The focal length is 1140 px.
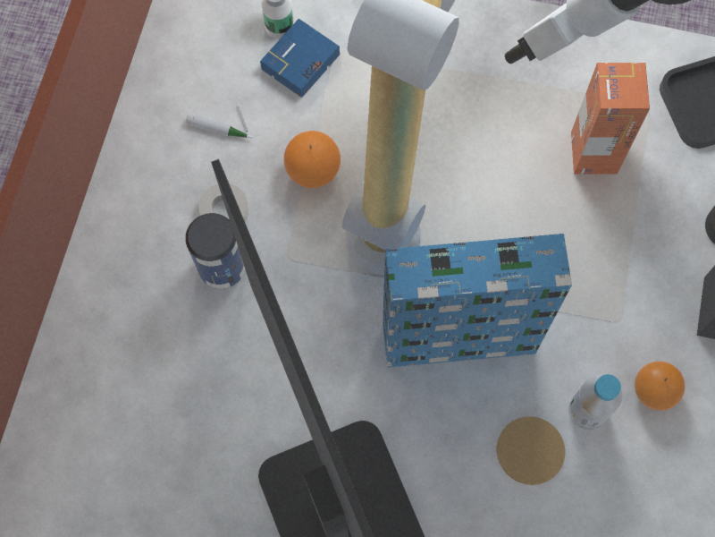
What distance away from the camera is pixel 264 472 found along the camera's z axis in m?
1.471

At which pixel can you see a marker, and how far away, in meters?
(214, 126), 1.629 meters

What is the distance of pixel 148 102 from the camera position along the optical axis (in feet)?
5.445

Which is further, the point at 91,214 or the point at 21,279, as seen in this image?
the point at 91,214

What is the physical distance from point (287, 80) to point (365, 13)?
56.3cm

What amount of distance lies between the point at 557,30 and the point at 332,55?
577mm

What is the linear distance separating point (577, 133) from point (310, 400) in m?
0.745

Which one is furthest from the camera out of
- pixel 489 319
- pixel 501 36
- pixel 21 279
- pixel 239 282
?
pixel 501 36

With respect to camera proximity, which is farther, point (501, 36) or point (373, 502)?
point (501, 36)

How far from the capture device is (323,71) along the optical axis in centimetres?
166.5

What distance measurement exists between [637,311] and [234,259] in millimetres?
550

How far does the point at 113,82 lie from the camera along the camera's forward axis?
5.336 ft

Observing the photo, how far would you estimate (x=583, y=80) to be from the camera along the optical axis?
166.3cm

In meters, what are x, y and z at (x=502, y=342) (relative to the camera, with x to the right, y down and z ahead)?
(0.186, 0.094, 1.454)

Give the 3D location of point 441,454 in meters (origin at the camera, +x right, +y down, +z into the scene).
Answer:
(0.109, 0.243, 1.486)

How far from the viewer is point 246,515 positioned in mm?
1463

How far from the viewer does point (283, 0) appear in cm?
161.8

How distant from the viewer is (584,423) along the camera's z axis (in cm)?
146.7
